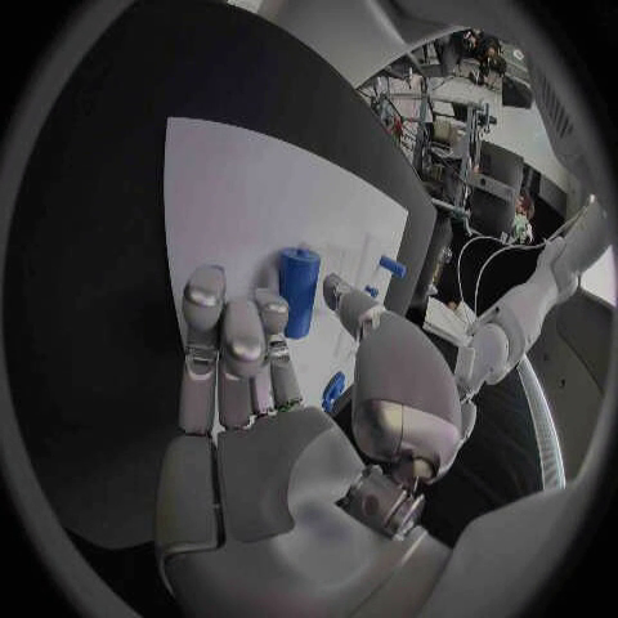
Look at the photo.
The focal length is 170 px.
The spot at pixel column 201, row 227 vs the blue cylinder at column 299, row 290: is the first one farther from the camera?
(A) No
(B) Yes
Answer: (A) No
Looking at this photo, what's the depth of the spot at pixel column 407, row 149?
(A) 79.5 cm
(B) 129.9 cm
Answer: (B) 129.9 cm
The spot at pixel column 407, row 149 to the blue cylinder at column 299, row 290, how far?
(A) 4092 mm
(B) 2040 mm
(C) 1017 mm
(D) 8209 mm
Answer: (B) 2040 mm
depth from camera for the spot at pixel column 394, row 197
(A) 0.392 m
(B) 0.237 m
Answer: (B) 0.237 m
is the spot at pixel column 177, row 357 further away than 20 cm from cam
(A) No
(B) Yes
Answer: (A) No
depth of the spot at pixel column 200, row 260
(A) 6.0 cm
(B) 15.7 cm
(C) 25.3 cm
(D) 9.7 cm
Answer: (D) 9.7 cm
